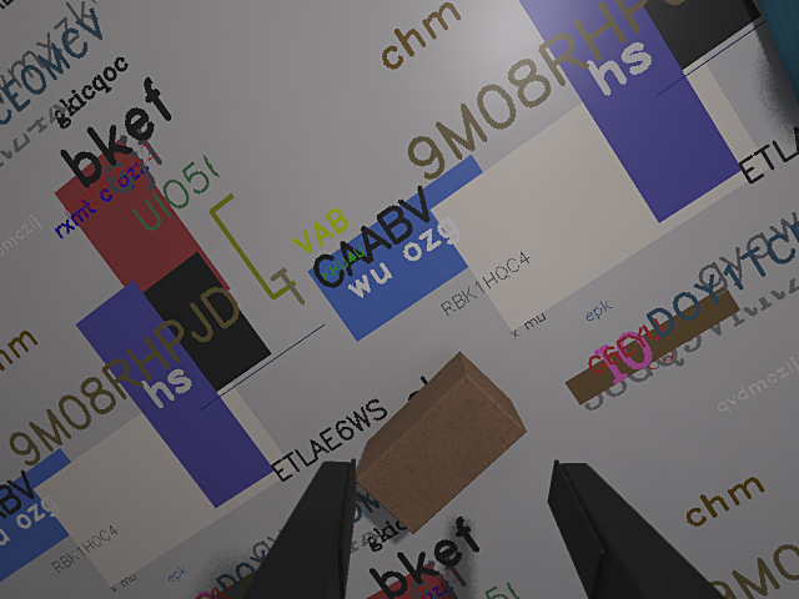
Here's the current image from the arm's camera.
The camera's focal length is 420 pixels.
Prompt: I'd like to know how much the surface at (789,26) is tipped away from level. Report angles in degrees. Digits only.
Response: 90

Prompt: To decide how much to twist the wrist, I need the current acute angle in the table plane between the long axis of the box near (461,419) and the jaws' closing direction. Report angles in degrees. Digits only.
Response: 47

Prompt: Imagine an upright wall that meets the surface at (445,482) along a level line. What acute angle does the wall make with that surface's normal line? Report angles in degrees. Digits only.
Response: 0

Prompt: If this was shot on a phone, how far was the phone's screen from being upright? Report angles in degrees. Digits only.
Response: 81

